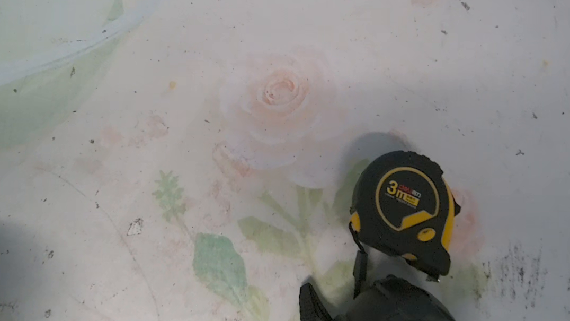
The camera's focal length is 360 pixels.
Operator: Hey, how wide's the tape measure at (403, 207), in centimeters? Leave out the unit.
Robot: 6.2
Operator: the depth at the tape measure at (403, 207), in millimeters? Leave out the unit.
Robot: 222
